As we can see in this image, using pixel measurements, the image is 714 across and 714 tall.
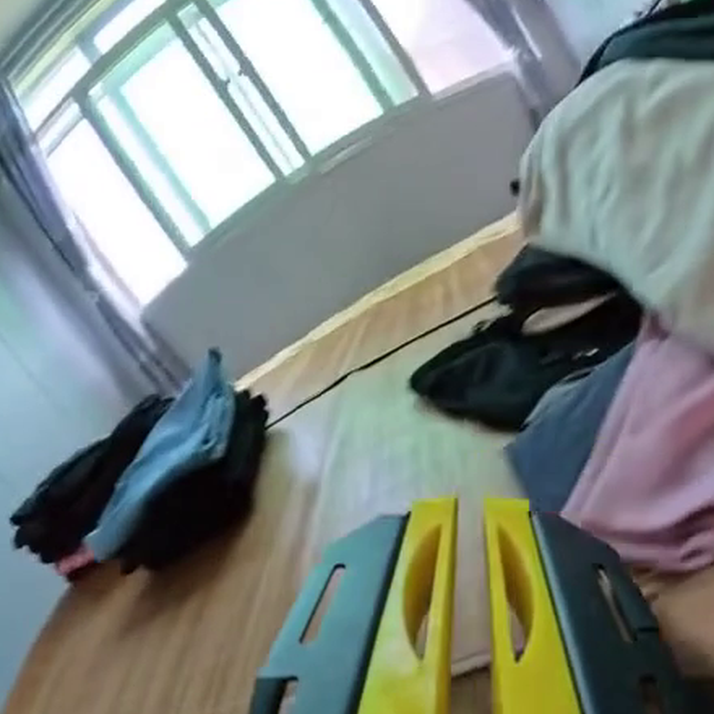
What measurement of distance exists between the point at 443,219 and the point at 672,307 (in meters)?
1.879

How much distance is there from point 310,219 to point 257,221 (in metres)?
0.268

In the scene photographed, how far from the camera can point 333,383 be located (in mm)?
944

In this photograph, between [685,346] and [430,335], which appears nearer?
[685,346]

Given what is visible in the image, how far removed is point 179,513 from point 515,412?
0.530 m

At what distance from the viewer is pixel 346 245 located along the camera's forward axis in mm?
2148

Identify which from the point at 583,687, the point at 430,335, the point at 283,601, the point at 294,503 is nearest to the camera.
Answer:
the point at 583,687

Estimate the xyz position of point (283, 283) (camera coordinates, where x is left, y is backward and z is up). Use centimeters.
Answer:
(35.0, -223.2, 35.4)

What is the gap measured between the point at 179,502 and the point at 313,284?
1.626m

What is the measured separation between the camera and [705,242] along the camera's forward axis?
25.1cm

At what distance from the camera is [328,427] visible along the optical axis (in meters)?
0.749

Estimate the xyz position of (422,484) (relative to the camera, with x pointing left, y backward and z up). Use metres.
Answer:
(-0.064, -0.442, -0.126)

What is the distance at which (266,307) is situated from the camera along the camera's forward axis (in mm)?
2259

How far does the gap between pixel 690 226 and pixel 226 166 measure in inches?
94.87

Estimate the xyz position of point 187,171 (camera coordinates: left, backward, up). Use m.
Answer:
(0.899, -2.361, 1.001)

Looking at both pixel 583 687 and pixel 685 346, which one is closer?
pixel 583 687

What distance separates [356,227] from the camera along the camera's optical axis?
2131mm

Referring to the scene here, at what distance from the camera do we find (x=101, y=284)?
240.8 cm

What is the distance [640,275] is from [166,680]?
62.3 cm

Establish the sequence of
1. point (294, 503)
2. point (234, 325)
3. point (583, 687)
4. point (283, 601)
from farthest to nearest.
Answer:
1. point (234, 325)
2. point (294, 503)
3. point (283, 601)
4. point (583, 687)

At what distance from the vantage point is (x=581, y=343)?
0.470m

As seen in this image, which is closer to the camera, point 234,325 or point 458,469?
point 458,469

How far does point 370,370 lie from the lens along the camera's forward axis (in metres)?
0.872
